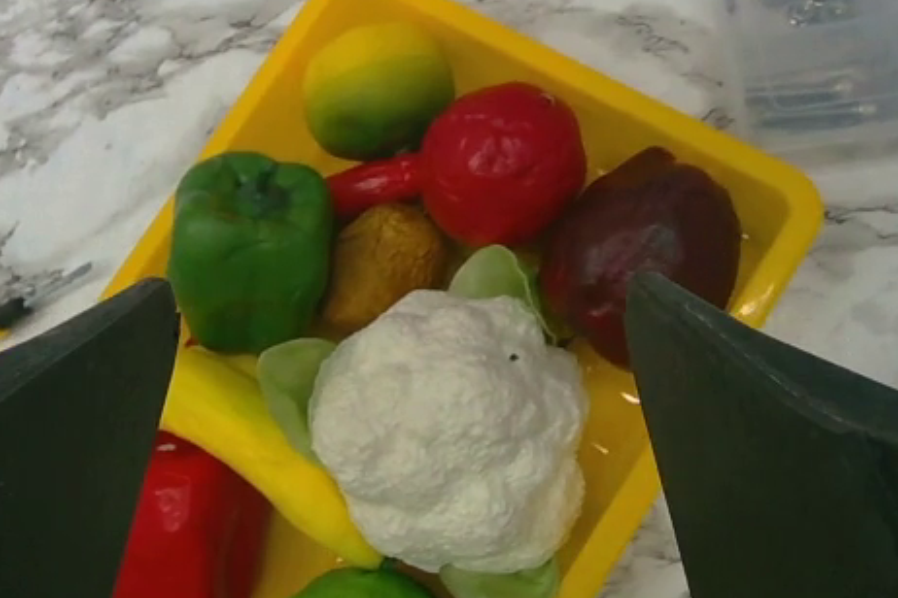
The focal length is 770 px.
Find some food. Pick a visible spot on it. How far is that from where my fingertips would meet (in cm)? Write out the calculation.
Where the fingertips would meet: at (397, 293), depth ≈ 14.9 cm
Food: at (253, 216), depth ≈ 31.0 cm
Forward = object depth − fingertip depth = 31.0 − 14.9 = 16.1 cm
Right of the fingertips ≈ -6.5 cm
Down from the fingertips ≈ -1.0 cm
Distance = √(forward² + right² + down²) = √(16.1² + (-6.5)² + (-1.0)²) = 17.4 cm
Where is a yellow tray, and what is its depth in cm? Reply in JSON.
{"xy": [624, 121], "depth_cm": 31.7}
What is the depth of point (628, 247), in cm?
29.2
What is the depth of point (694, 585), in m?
0.111
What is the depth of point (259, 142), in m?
0.370
